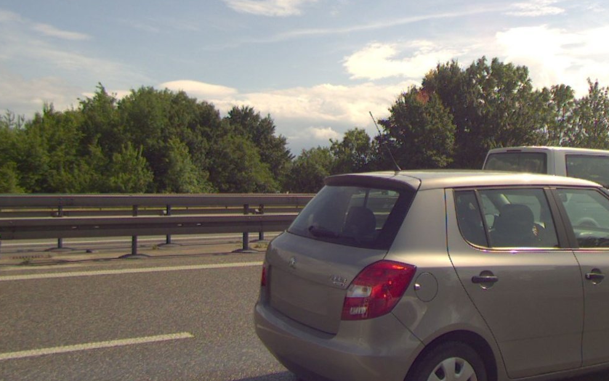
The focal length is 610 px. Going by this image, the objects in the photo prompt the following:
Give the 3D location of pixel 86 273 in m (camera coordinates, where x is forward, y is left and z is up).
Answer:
(8.48, 2.92, -1.07)

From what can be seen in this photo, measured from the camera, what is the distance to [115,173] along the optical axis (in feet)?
162

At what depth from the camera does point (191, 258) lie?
9759 millimetres

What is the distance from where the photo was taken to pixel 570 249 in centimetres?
370

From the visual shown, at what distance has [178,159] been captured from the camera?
170 feet

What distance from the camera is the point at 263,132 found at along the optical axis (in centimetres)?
7812

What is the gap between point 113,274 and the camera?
8.48 m

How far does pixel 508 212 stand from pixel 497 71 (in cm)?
4950

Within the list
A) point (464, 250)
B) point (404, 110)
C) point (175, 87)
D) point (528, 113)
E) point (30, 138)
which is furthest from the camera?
point (175, 87)

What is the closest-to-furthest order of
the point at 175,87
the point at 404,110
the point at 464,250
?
the point at 464,250
the point at 404,110
the point at 175,87

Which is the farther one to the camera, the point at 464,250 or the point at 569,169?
the point at 569,169

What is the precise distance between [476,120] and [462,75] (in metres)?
3.92

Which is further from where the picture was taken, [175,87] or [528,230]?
[175,87]

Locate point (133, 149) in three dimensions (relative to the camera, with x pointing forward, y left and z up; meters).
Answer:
(50.14, 13.76, 3.20)

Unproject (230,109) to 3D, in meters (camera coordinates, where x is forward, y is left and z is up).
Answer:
(77.05, 9.22, 9.84)

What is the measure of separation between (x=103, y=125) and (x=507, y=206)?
54482 mm

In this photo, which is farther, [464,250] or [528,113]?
[528,113]

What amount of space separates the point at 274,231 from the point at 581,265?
1975mm

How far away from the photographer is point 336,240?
306 cm

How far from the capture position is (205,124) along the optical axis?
5987 cm

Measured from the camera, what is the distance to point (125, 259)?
31.1 feet

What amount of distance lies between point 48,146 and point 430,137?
32228 mm

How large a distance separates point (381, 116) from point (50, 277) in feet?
128
